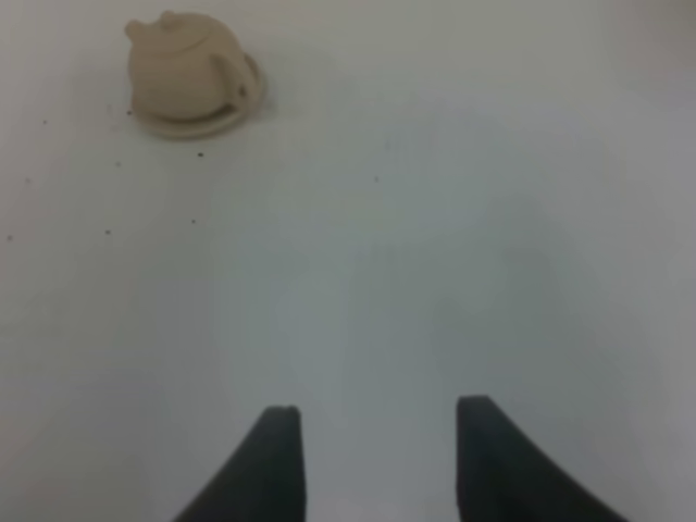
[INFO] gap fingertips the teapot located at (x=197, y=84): 0.413 metres
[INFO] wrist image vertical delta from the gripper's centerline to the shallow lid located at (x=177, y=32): Up: 0.041 metres
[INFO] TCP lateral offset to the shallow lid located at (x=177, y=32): Left: 0.112 metres
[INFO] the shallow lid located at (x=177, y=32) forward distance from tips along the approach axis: 0.402 metres
